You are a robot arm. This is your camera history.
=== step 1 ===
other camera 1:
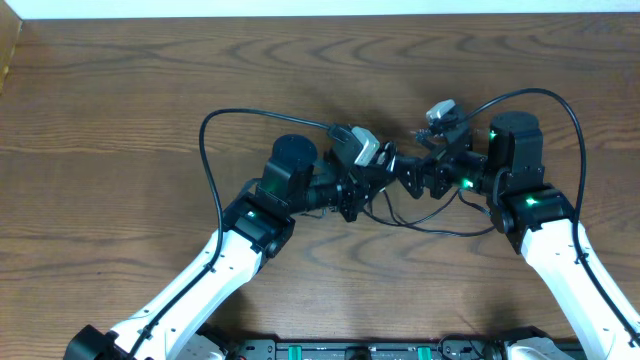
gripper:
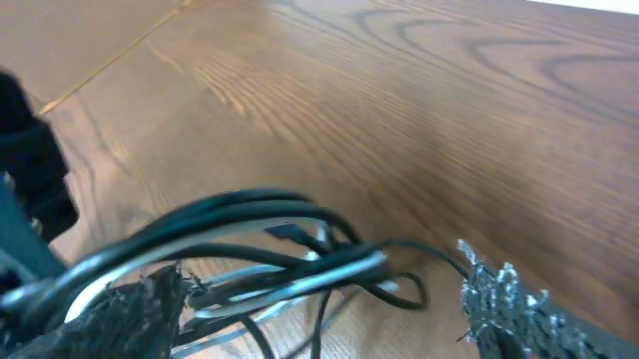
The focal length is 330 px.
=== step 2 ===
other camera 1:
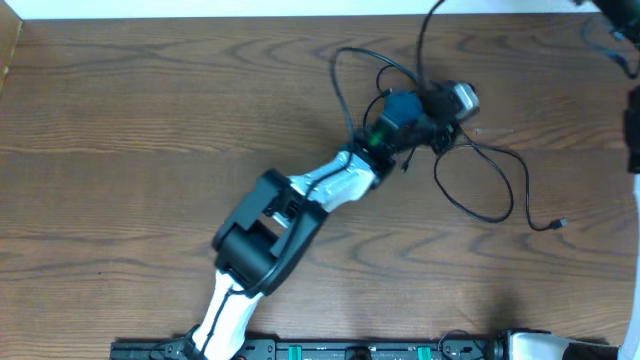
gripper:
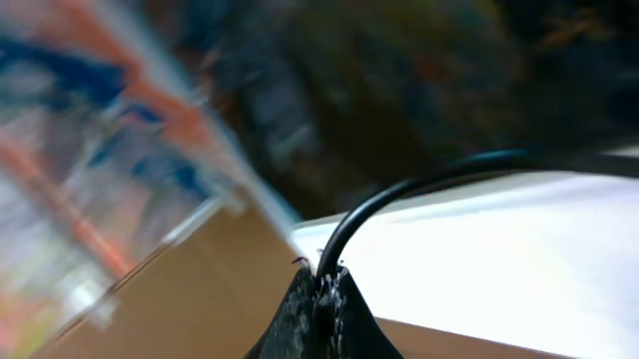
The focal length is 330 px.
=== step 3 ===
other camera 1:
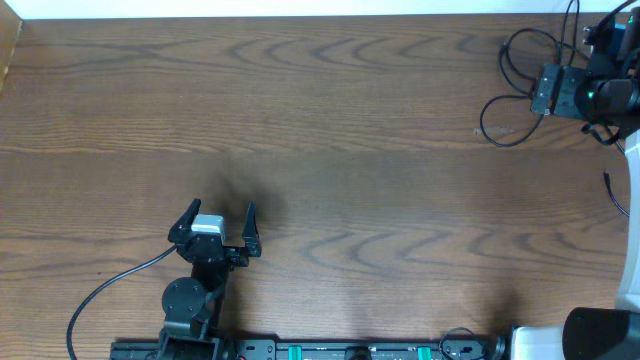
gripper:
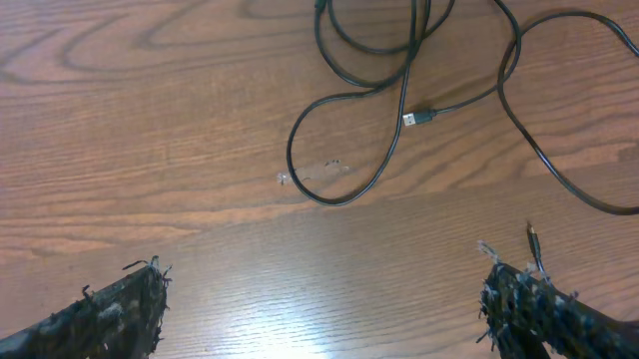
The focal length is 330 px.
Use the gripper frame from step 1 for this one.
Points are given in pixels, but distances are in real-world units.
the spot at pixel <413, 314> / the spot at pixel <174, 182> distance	0.35 meters
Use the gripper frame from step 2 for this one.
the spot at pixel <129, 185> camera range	0.92 meters
